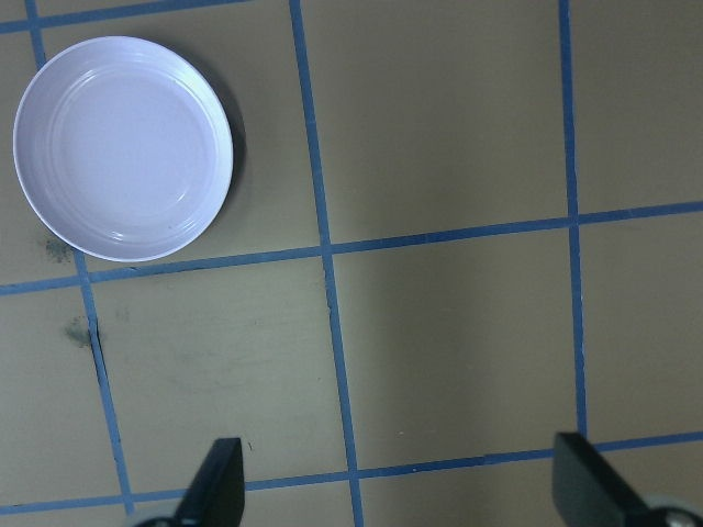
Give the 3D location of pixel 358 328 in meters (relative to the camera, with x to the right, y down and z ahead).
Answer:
(0.001, 0.068, 0.508)

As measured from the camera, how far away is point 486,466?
531mm

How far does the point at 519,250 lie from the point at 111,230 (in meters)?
0.393

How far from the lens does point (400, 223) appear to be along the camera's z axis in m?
0.491

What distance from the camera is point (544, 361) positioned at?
513 millimetres

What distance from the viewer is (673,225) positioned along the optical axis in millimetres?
490

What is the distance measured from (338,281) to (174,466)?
0.263 m

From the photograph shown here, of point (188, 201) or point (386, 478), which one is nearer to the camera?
point (188, 201)

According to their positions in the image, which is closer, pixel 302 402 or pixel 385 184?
pixel 385 184

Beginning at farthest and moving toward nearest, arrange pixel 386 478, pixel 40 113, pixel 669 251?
1. pixel 386 478
2. pixel 669 251
3. pixel 40 113

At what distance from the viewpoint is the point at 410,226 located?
492 millimetres

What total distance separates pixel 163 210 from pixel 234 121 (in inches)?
4.29

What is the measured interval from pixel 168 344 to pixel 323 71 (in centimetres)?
30.6

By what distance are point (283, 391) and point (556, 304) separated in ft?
0.942

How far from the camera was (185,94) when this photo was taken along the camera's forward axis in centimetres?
46.7

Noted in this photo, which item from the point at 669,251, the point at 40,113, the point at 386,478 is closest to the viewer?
the point at 40,113

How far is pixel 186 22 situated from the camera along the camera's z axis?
46.3cm

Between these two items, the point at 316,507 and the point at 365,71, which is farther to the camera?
the point at 316,507

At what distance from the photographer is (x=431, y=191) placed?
19.15 inches

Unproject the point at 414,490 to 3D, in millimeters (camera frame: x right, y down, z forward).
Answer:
(60, 243, 536)

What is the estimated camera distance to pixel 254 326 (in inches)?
20.00

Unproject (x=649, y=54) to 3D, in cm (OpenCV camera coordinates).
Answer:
(26.9, -19.0, 46.6)

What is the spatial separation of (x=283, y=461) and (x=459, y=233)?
29.8cm
